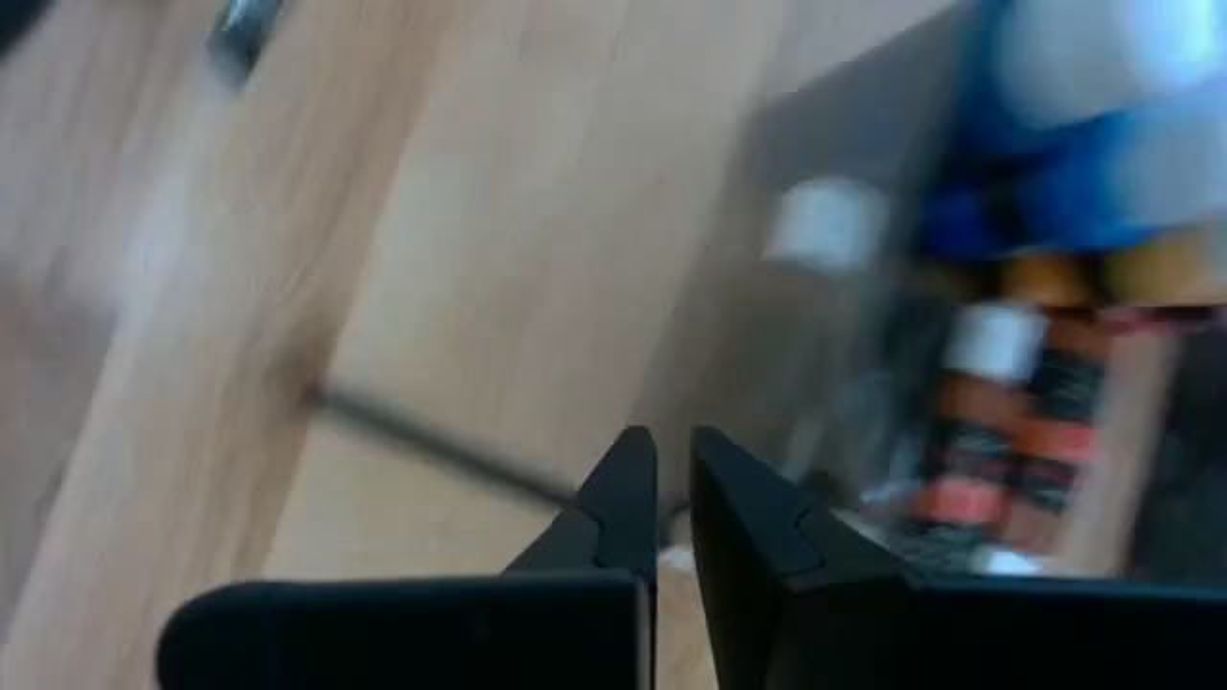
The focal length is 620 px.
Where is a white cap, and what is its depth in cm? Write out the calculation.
Position in the image: (999, 328)
Endpoints: (955, 328), (1037, 352)
Apparent size = √((1037 - 955)² + (352 - 328)²) = 85 px
Real size ≈ 2.6 cm
Distance from the camera = focal length · real size / apparent size = 620 · 2.6 / 85 = 19.0 cm
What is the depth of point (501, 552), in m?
0.168
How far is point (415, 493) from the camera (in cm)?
16.0
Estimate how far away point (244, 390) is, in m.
0.144
